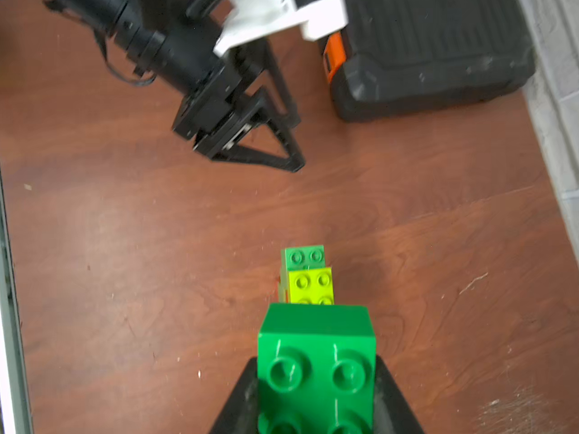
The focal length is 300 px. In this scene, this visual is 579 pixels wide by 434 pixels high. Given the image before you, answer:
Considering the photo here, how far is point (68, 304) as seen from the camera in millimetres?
346

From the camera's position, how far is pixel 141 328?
0.352 m

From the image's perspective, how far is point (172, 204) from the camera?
36.7cm

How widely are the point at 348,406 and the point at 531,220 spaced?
1.635ft

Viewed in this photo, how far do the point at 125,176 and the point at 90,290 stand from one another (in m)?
0.118

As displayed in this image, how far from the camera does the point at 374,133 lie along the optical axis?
406mm

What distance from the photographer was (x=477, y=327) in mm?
402

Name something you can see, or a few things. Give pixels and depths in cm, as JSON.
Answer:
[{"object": "square green brick", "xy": [317, 349], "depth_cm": 8.4}]

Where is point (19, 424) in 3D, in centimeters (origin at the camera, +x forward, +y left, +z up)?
(33.1, 26.0, -18.8)

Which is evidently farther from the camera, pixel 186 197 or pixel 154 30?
pixel 186 197

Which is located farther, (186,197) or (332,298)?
(186,197)

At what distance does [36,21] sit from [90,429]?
421mm

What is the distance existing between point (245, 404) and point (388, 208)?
357mm

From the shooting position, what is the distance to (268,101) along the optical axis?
214 millimetres

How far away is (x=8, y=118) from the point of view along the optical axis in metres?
0.355

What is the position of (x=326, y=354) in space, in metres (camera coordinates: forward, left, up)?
(0.084, -0.011, -0.035)

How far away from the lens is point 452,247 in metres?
0.408

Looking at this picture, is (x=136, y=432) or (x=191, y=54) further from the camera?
(x=136, y=432)
